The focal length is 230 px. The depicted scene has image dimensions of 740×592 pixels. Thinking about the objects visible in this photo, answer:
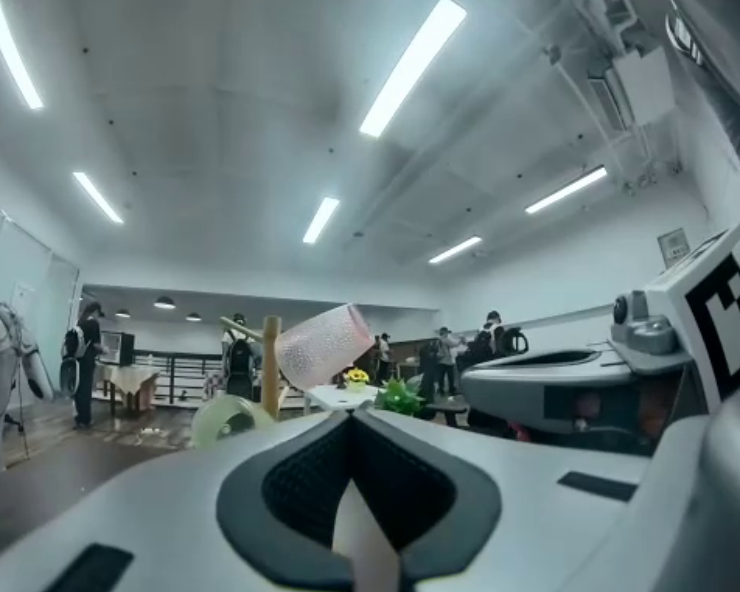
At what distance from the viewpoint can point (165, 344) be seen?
14.532 feet

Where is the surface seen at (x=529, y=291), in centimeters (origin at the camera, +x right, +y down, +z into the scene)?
(319.0, -9.8, 429.6)

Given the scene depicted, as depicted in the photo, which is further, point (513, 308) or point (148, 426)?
point (513, 308)

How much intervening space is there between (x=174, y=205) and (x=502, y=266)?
6.602 m

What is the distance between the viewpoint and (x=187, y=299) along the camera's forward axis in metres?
4.681

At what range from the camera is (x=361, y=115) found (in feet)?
7.642

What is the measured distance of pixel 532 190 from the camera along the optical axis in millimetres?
3305

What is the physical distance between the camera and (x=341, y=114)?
2292mm

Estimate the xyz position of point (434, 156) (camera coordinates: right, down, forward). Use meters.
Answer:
(0.873, -1.826, 2.799)

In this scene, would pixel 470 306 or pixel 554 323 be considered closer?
pixel 554 323

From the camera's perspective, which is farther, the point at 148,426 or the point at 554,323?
the point at 554,323

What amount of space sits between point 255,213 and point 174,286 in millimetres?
2019

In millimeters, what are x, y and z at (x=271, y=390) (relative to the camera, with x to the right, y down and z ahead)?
(-110, 109, 240)

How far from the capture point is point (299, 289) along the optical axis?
455.5 centimetres

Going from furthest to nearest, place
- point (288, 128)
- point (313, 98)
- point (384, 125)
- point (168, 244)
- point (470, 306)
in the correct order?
point (470, 306)
point (168, 244)
point (288, 128)
point (313, 98)
point (384, 125)

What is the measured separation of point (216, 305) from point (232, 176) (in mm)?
3338

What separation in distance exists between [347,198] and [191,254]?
3055 mm

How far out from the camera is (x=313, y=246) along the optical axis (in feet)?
15.850

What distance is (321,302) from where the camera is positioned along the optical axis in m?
4.773

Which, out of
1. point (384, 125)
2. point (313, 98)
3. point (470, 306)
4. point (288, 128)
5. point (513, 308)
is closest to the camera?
point (384, 125)

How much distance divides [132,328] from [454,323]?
8.015m

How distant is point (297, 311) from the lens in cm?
554.0

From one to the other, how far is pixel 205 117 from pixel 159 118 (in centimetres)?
62.5
